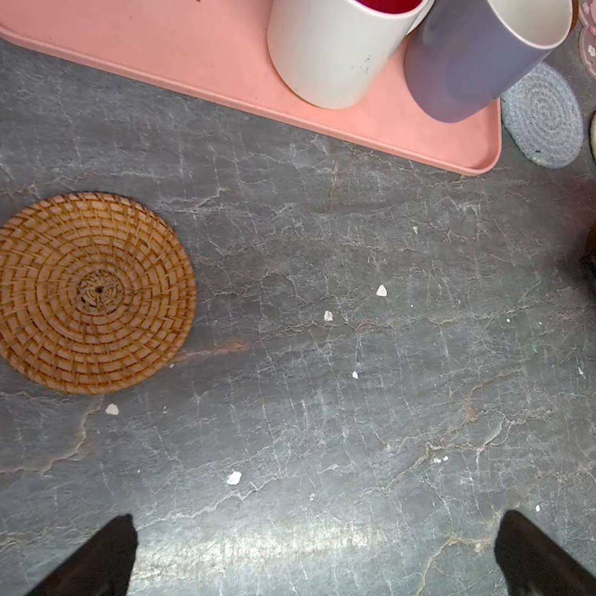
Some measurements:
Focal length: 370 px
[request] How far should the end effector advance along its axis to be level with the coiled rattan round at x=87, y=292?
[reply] About 133 mm
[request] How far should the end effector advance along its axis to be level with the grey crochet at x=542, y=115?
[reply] About 343 mm
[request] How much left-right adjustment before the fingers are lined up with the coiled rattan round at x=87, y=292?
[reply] Left: 126 mm
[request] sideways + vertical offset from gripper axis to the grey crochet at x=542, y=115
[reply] Right: 225 mm, up: 97 mm
